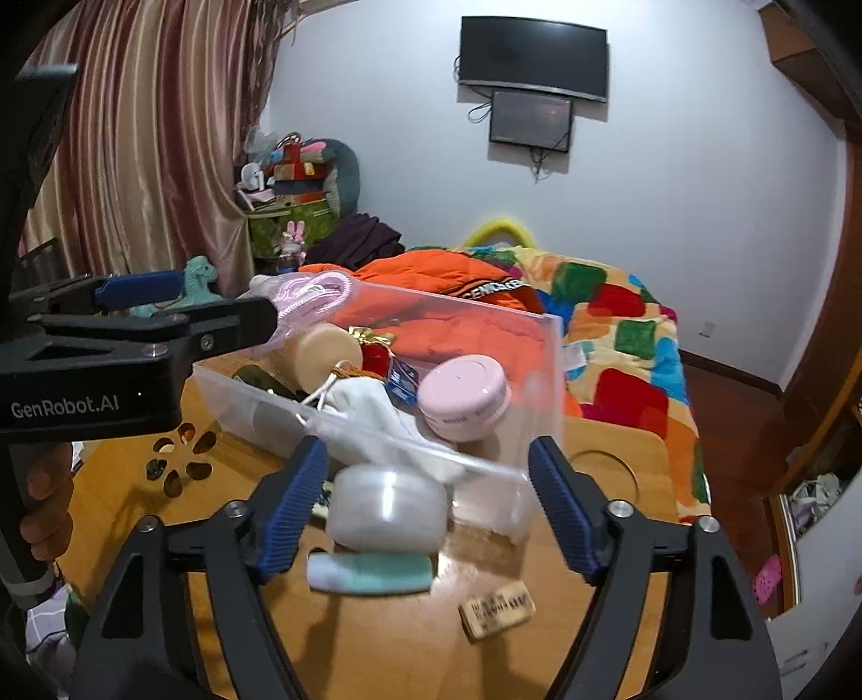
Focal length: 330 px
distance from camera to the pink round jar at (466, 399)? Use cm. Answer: 20 cm
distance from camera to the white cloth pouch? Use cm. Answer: 19 cm
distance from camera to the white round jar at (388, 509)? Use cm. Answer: 14 cm
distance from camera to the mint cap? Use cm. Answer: 15 cm
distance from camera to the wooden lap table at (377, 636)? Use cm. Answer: 13 cm
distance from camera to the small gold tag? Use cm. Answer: 14 cm
